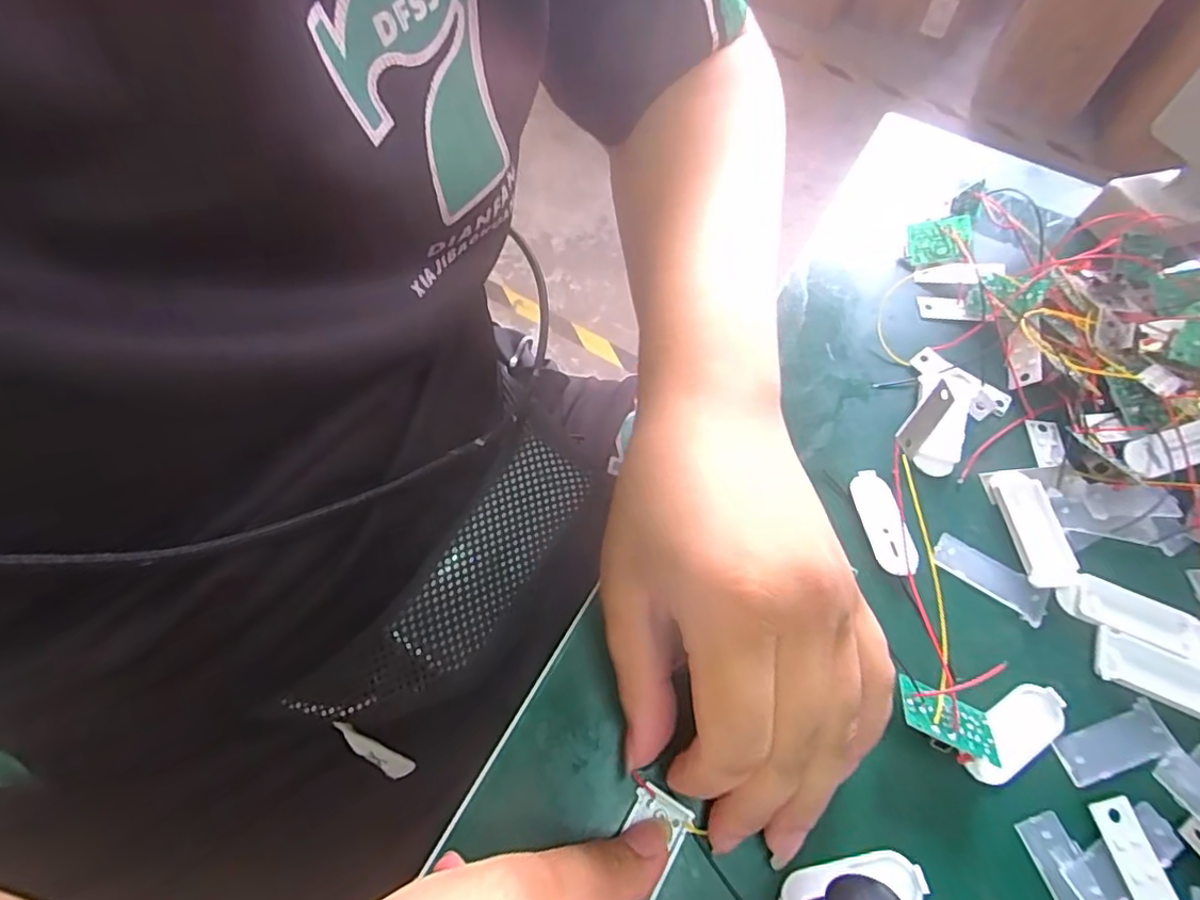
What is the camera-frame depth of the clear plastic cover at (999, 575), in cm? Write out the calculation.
Opposite edges: (936, 543), (1046, 613)
True size across the view ~ 5.8 cm
Size in the image = sqrt((1046 - 936)**2 + (613 - 543)**2) = 130 px
Focal length ~ 620 px
Distance from the camera = focal length * true size / size in the image = 620 * 5.8 / 130 = 27.7 cm
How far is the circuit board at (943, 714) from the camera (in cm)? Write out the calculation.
Opposite edges: (898, 676), (1000, 765)
True size across the view ~ 5.1 cm
Size in the image = sqrt((1000 - 898)**2 + (765 - 676)**2) = 135 px
Distance from the camera = focal length * true size / size in the image = 620 * 5.1 / 135 = 23.4 cm
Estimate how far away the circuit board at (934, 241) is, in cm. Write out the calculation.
Opposite edges: (904, 247), (973, 236)
True size across the view ~ 4.2 cm
Size in the image = sqrt((973 - 904)**2 + (247 - 236)**2) = 70 px
Distance from the camera = focal length * true size / size in the image = 620 * 4.2 / 70 = 37.2 cm
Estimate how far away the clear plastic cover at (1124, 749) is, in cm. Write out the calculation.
Opposite edges: (1065, 770), (1163, 722)
True size across the view ~ 4.3 cm
Size in the image = sqrt((1163 - 1065)**2 + (770 - 722)**2) = 109 px
Distance from the camera = focal length * true size / size in the image = 620 * 4.3 / 109 = 24.5 cm
